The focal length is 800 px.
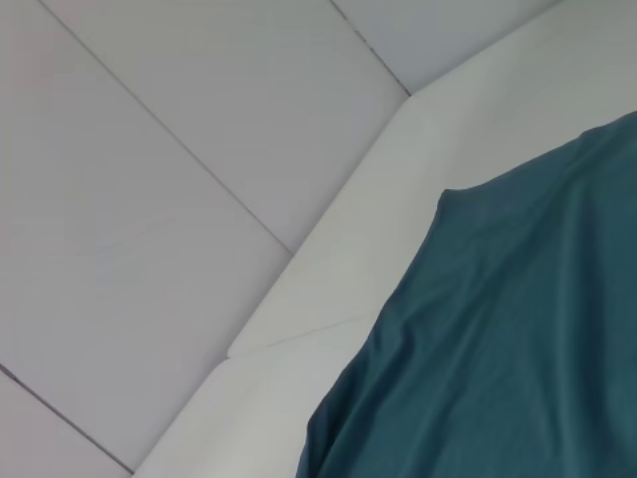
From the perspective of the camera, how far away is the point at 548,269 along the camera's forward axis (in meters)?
0.602

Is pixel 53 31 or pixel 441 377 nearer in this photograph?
pixel 441 377

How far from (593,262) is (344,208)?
647mm

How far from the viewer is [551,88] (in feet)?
2.969

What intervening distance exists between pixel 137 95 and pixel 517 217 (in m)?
0.610

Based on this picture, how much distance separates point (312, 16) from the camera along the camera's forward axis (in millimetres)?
1297

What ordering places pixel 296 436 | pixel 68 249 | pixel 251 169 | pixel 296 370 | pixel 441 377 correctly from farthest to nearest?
1. pixel 251 169
2. pixel 68 249
3. pixel 296 370
4. pixel 296 436
5. pixel 441 377

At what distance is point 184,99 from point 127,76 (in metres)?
0.083

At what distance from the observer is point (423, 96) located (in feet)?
4.294

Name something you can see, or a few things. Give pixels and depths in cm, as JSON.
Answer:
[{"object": "white panelled wall", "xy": [125, 145], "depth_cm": 108.7}]

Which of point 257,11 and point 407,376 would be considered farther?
point 257,11

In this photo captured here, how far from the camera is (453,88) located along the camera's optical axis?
1206 mm

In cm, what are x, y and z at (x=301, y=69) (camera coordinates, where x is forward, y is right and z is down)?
(127.1, -2.5, -26.3)

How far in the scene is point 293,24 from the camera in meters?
1.276

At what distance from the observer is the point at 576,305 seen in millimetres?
527

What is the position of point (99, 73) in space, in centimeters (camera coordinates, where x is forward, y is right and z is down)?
(108.4, -28.4, -21.5)

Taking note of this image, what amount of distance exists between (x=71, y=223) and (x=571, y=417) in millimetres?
739

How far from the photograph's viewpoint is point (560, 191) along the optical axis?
676 millimetres
